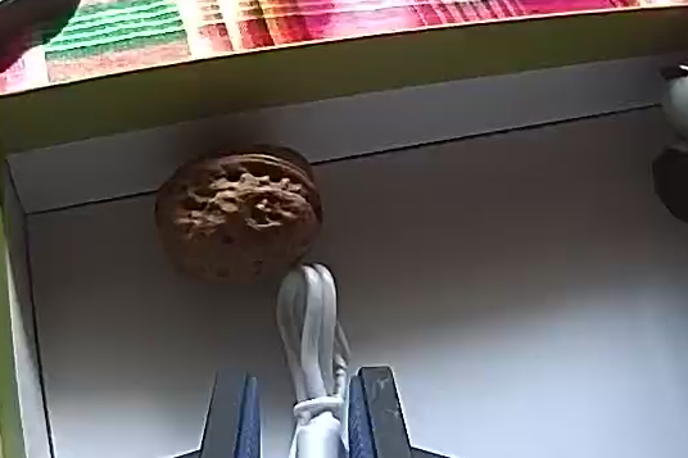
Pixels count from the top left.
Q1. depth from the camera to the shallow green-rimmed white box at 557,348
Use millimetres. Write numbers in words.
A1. One hundred forty-nine millimetres

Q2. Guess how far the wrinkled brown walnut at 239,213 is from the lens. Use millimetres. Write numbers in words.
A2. One hundred thirty-five millimetres

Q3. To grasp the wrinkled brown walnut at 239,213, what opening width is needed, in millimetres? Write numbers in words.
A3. Thirty millimetres

